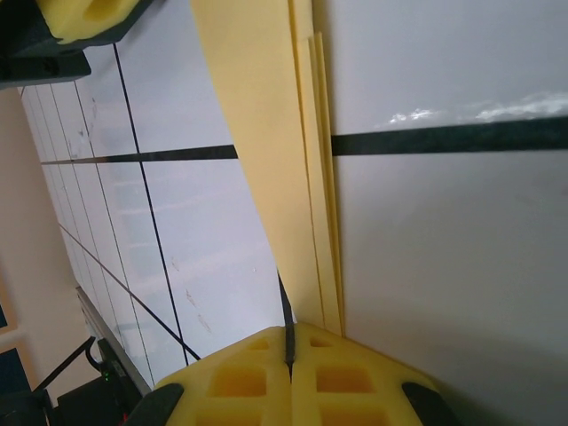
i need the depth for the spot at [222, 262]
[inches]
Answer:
4.9 in
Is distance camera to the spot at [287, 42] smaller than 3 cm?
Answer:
no
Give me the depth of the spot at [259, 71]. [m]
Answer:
0.075 m
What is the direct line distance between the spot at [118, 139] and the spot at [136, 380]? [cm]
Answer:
26.4 cm
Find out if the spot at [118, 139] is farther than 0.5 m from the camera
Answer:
no
